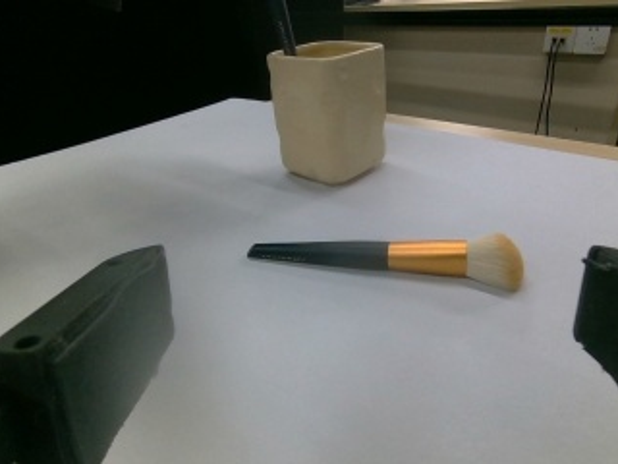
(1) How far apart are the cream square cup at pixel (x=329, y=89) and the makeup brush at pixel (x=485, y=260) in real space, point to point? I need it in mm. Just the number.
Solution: 178
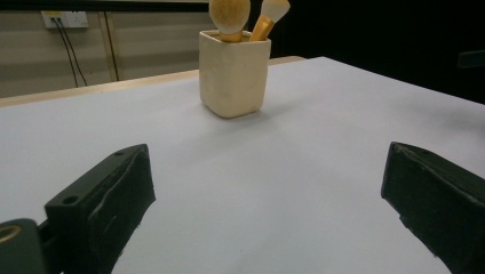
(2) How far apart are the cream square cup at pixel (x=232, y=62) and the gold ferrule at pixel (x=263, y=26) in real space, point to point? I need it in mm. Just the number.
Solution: 66
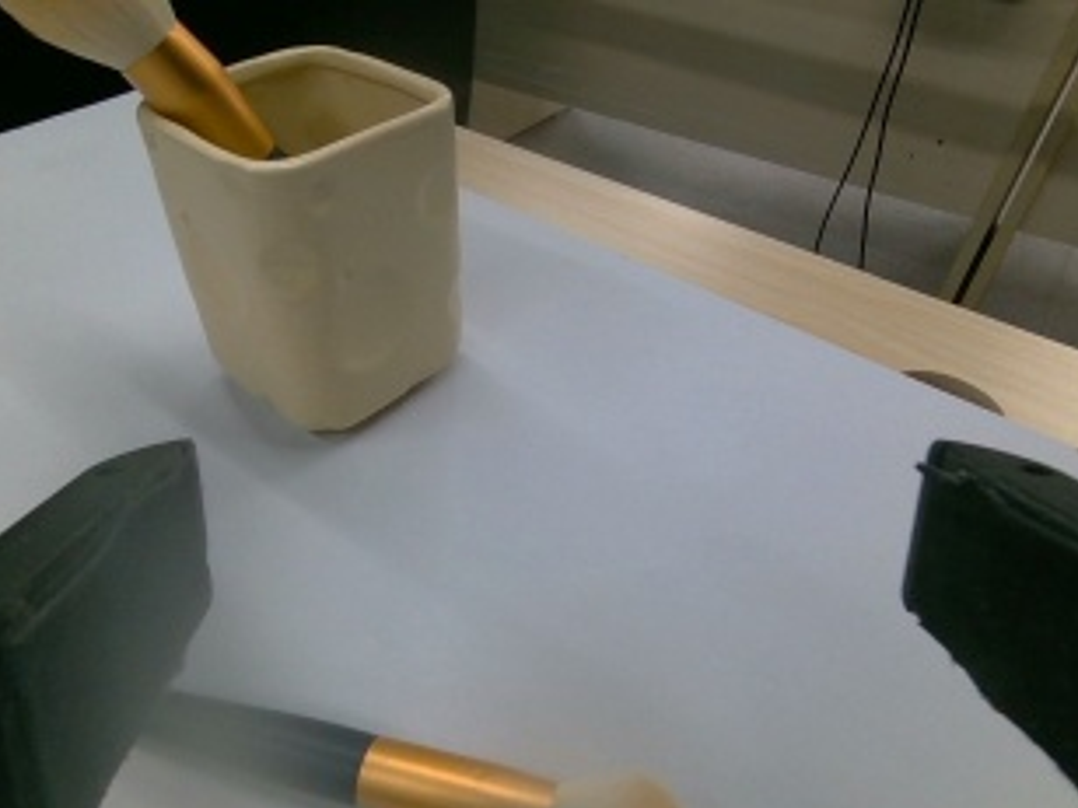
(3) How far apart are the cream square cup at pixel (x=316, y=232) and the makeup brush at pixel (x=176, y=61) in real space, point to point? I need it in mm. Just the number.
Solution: 66
